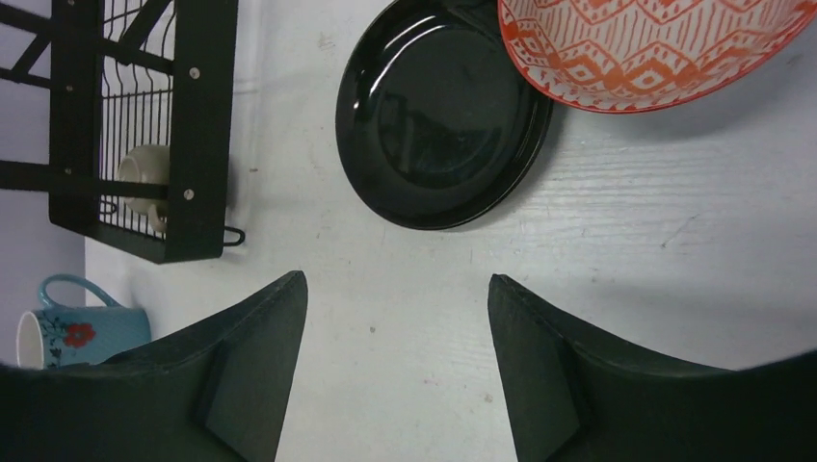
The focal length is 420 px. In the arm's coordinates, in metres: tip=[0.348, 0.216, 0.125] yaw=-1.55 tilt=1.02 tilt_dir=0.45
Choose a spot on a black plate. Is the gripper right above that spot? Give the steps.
Black plate: pixel (443, 115)
Spot straight below the gripper: (509, 264)
Offset right in the image ≈ -0.040 m
Offset up in the image ≈ 0.091 m
Image right, in the arm's axes = (cos(yaw), sin(yaw)) = (cos(-1.55), sin(-1.55)) = (0.021, -1.000)
Image up, in the arm's axes = (-sin(yaw), cos(yaw)) = (1.000, 0.021)
Move = offset right × image right + offset up × image up = -0.040 × (0.021, -1.000) + 0.091 × (1.000, 0.021) = (0.090, 0.042) m
Goal = tip + move = (0.348, 0.216) + (0.090, 0.042) = (0.438, 0.258) m
Distance to move = √(0.090² + 0.042²) = 0.099 m
Lined up (within 0.02 m)? 0.099 ≥ 0.02, so no
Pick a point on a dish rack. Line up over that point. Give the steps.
Dish rack: pixel (143, 52)
Spot straight below the gripper: (509, 264)
Offset right in the image ≈ -0.234 m
Offset up in the image ≈ 0.146 m
Image right, in the arm's axes = (cos(yaw), sin(yaw)) = (cos(-1.55), sin(-1.55)) = (0.021, -1.000)
Image up, in the arm's axes = (-sin(yaw), cos(yaw)) = (1.000, 0.021)
Move = offset right × image right + offset up × image up = -0.234 × (0.021, -1.000) + 0.146 × (1.000, 0.021) = (0.141, 0.237) m
Goal = tip + move = (0.348, 0.216) + (0.141, 0.237) = (0.489, 0.453) m
Distance to move = √(0.141² + 0.237²) = 0.276 m
Already lined up (within 0.02 m)? 0.276 ≥ 0.02, so no
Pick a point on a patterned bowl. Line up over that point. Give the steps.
Patterned bowl: pixel (619, 57)
Spot straight below the gripper: (509, 264)
Offset right in the image ≈ 0.060 m
Offset up in the image ≈ 0.103 m
Image right, in the arm's axes = (cos(yaw), sin(yaw)) = (cos(-1.55), sin(-1.55)) = (0.021, -1.000)
Image up, in the arm's axes = (-sin(yaw), cos(yaw)) = (1.000, 0.021)
Move = offset right × image right + offset up × image up = 0.060 × (0.021, -1.000) + 0.103 × (1.000, 0.021) = (0.104, -0.058) m
Goal = tip + move = (0.348, 0.216) + (0.104, -0.058) = (0.452, 0.158) m
Distance to move = √(0.104² + (-0.058)²) = 0.119 m
Already lined up (within 0.02 m)? 0.119 ≥ 0.02, so no
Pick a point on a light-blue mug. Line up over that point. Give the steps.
Light-blue mug: pixel (66, 336)
Spot straight below the gripper: (509, 264)
Offset right in the image ≈ -0.427 m
Offset up in the image ≈ -0.086 m
Image right, in the arm's axes = (cos(yaw), sin(yaw)) = (cos(-1.55), sin(-1.55)) = (0.021, -1.000)
Image up, in the arm's axes = (-sin(yaw), cos(yaw)) = (1.000, 0.021)
Move = offset right × image right + offset up × image up = -0.427 × (0.021, -1.000) + (-0.086) × (1.000, 0.021) = (-0.095, 0.425) m
Goal = tip + move = (0.348, 0.216) + (-0.095, 0.425) = (0.253, 0.641) m
Distance to move = √((-0.095)² + 0.425²) = 0.435 m
Already lined up (within 0.02 m)? 0.435 ≥ 0.02, so no
